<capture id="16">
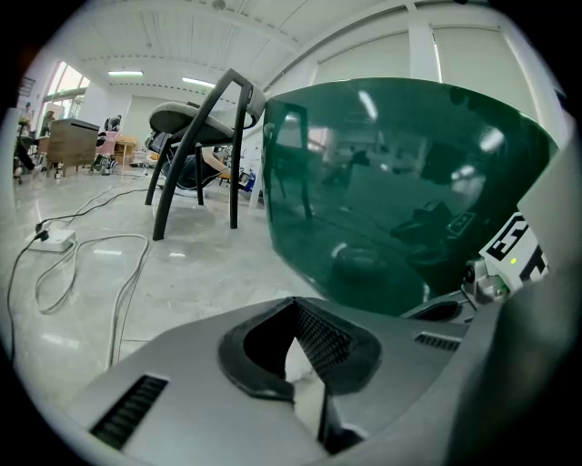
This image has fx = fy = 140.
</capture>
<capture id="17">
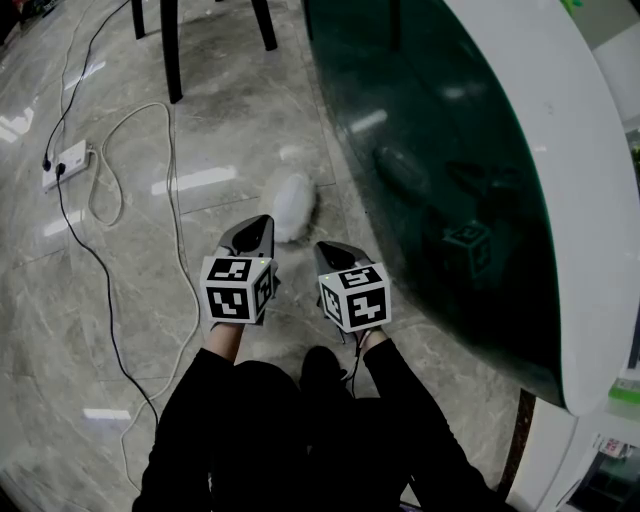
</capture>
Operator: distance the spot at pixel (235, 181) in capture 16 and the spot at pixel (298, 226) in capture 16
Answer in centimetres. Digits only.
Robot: 33.4
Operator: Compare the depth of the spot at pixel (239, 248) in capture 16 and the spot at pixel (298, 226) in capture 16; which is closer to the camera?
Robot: spot at pixel (298, 226) in capture 16
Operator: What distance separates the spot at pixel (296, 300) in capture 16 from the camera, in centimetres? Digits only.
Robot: 10.3
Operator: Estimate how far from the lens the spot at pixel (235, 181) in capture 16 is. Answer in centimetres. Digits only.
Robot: 52.2
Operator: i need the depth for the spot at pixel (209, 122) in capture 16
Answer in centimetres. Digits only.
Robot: 34.4
